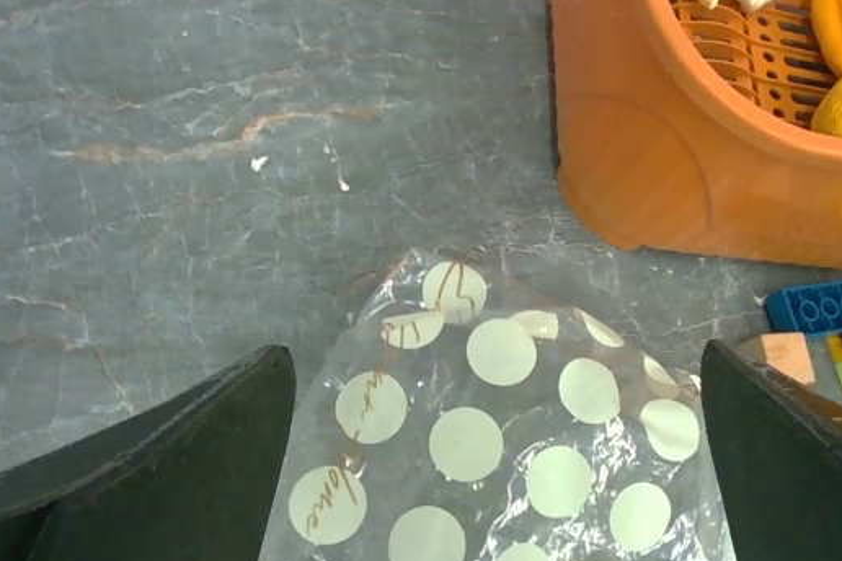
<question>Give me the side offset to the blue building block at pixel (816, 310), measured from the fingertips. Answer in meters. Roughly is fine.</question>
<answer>right: 0.19 meters</answer>
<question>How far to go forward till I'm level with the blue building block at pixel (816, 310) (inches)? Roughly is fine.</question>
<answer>7 inches</answer>
